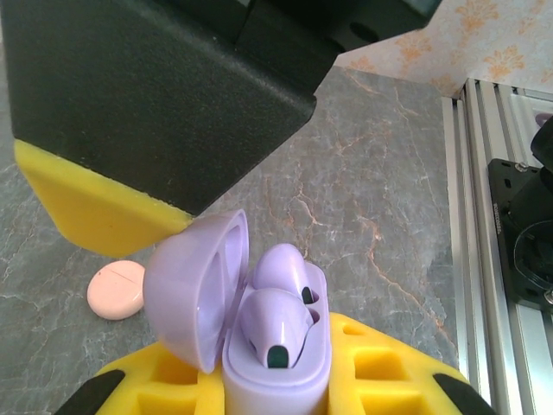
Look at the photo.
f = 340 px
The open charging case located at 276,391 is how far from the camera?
It's 0.054 m away.
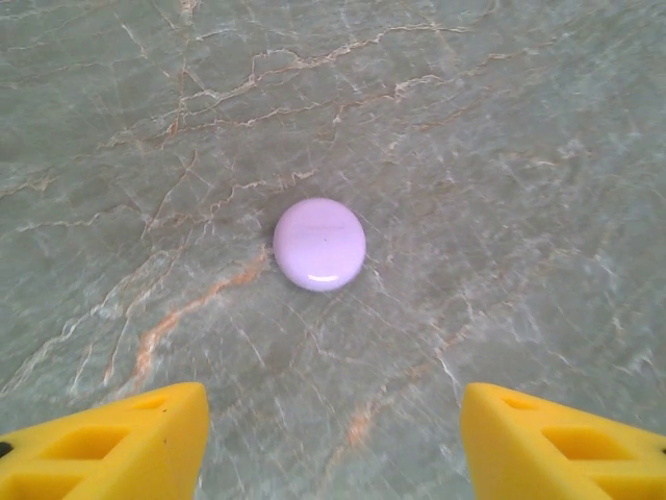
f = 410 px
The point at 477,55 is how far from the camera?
It's 0.296 m away.
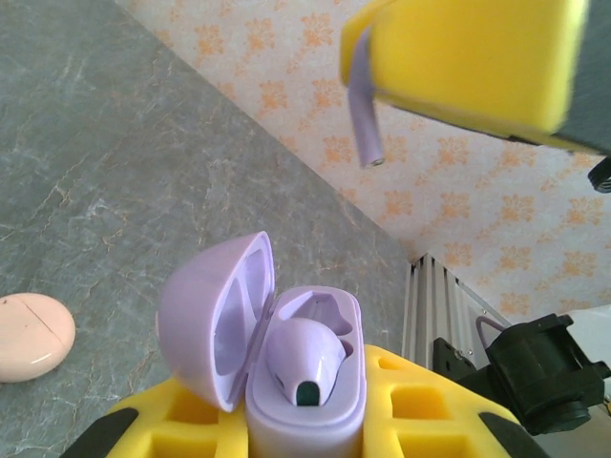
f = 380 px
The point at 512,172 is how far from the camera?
It's 0.585 m away.
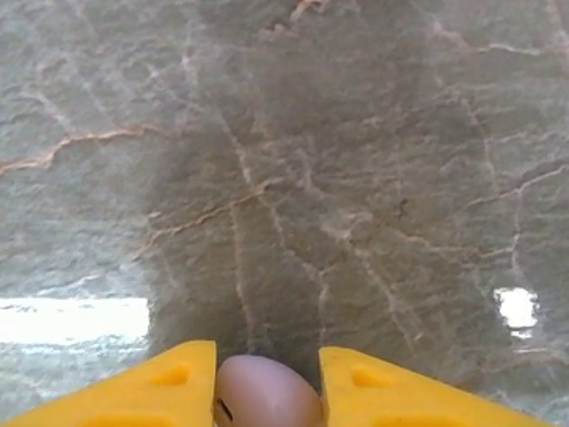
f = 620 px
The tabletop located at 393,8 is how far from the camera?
It's 0.077 m away.
